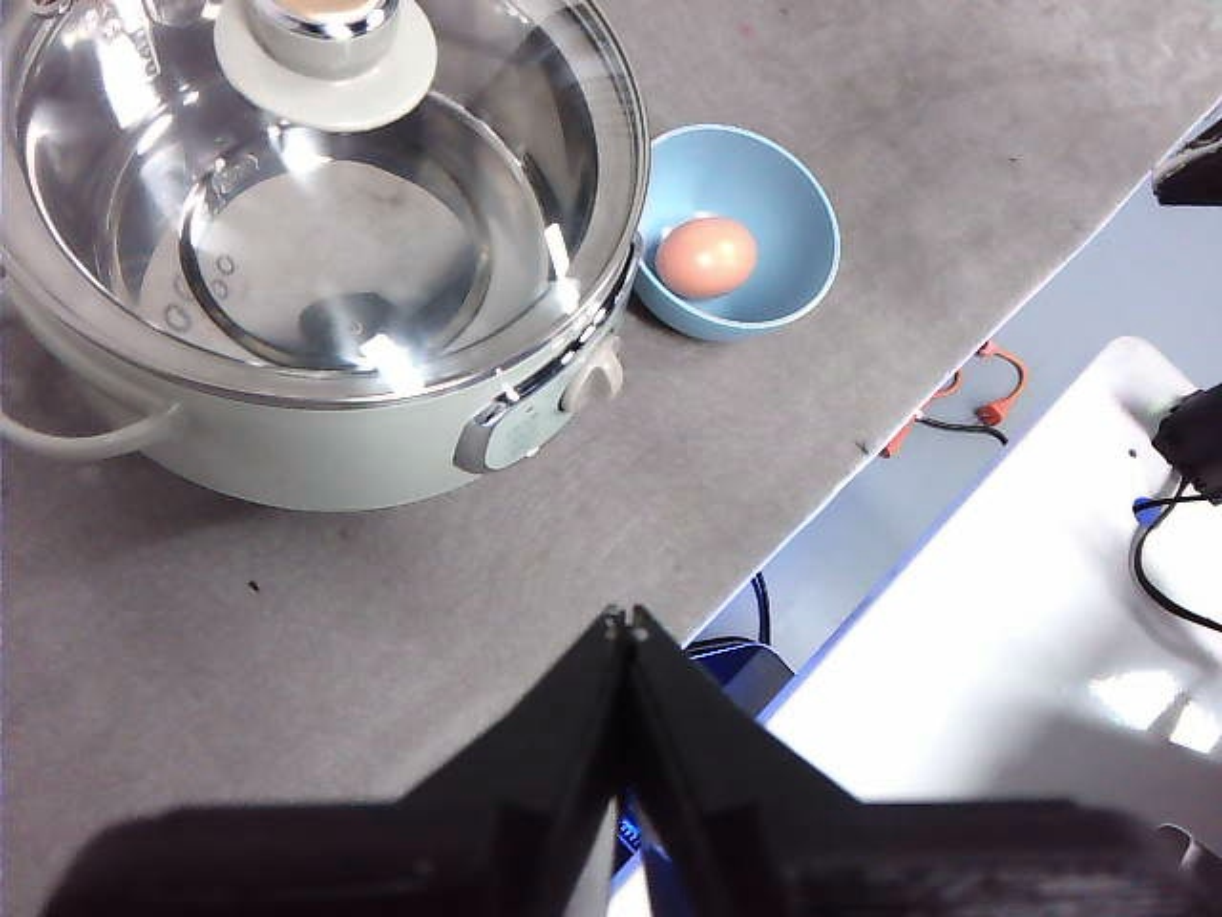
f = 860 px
Prompt: Suppose the lid is dragged straight away from the egg at x=707, y=258. Which way does it move in the camera's view, right or left?
Response: left

Prompt: If a divider were set up midway between the lid and the egg at x=707, y=258, which compartment would the egg at x=707, y=258 end up in, from the camera's view: right or left?
Response: right

